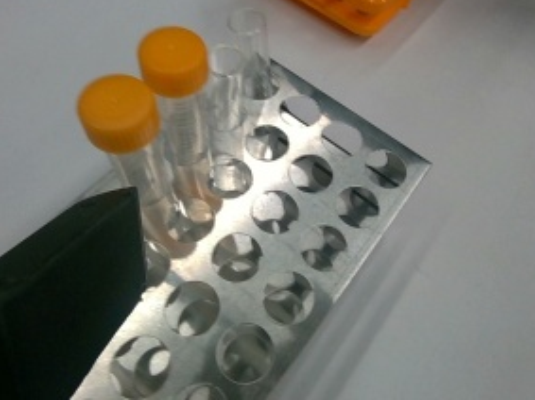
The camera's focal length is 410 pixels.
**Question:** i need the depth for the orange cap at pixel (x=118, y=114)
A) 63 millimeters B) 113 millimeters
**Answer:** B

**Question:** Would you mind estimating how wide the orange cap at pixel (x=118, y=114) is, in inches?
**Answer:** 0.8 inches

